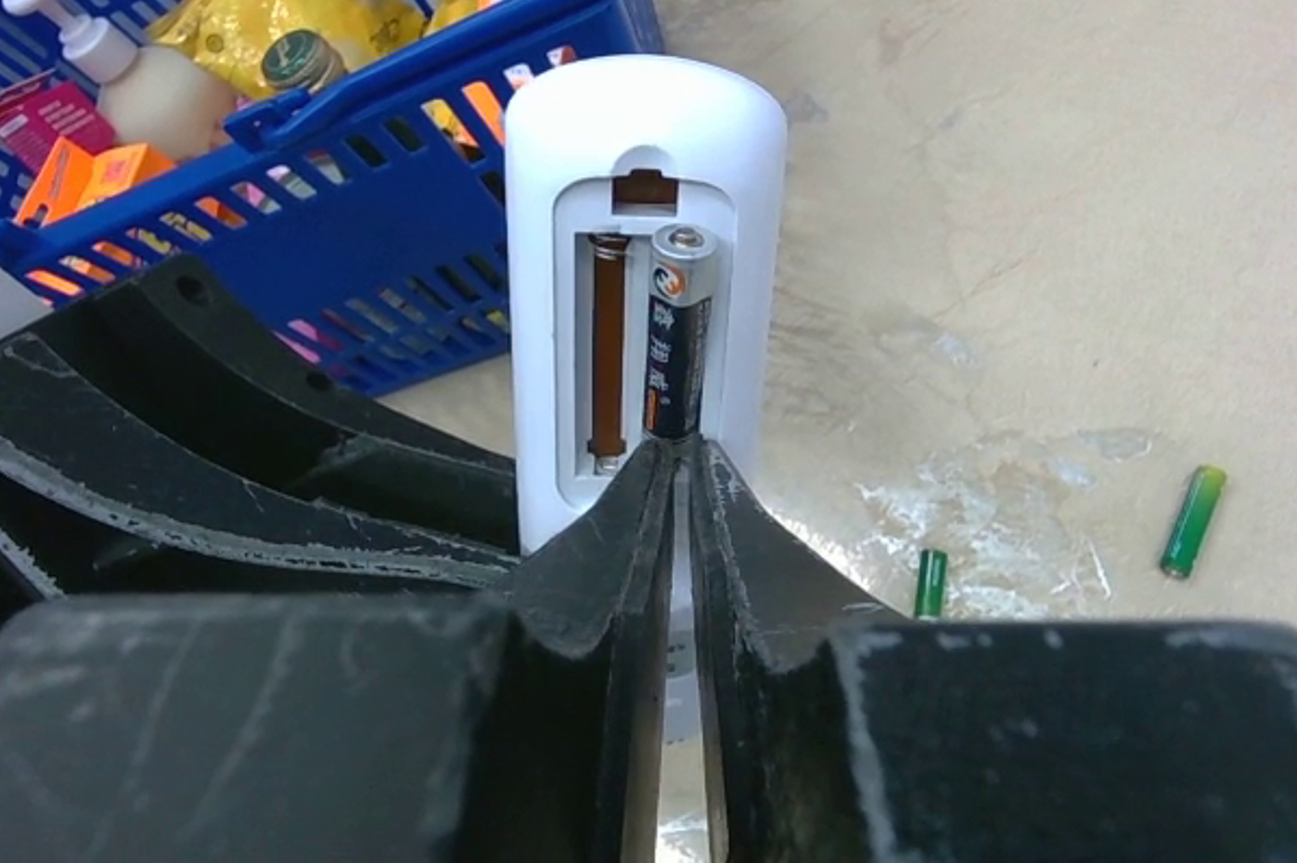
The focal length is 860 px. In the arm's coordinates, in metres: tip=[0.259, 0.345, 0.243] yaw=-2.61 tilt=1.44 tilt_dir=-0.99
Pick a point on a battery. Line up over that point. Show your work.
Battery: pixel (684, 265)
Spot straight below the gripper: (677, 458)
Offset right in the image ~ 0.012 m
Offset up in the image ~ 0.017 m
Image right, in the arm's axes = (cos(yaw), sin(yaw)) = (cos(-2.61), sin(-2.61)) = (-0.862, -0.507)
Image up, in the arm's axes = (-sin(yaw), cos(yaw)) = (0.507, -0.862)
Move = offset right * image right + offset up * image up = 0.012 * (-0.862, -0.507) + 0.017 * (0.507, -0.862) = (-0.002, -0.021) m
New position = tip + move = (0.259, 0.345) + (-0.002, -0.021) = (0.257, 0.324) m
Length of the move = sqrt((-0.002)**2 + (-0.021)**2) = 0.021 m
Lined up already (within 0.02 m)? 0.021 >= 0.02, so no
